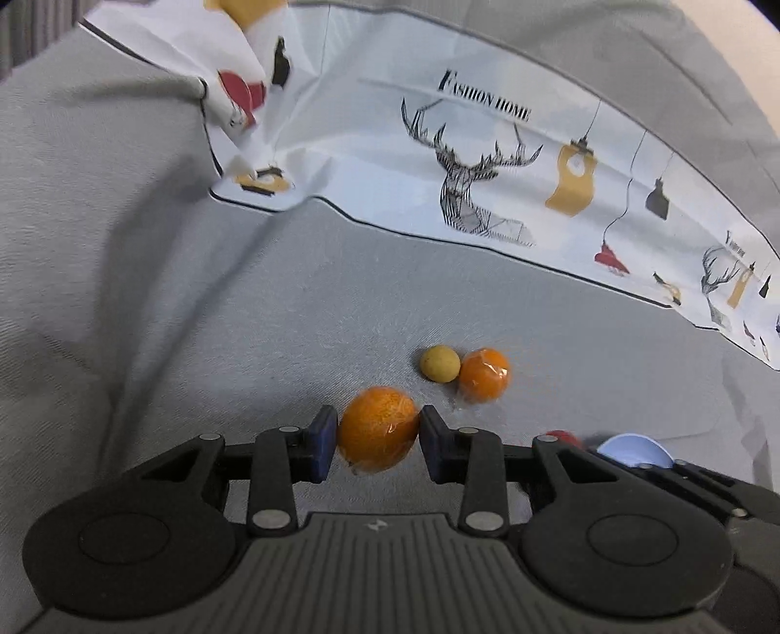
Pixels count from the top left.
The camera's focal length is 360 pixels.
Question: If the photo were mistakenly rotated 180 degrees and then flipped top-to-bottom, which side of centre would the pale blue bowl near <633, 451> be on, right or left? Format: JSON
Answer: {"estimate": "left"}

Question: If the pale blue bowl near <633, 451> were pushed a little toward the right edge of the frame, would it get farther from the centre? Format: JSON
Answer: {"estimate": "yes"}

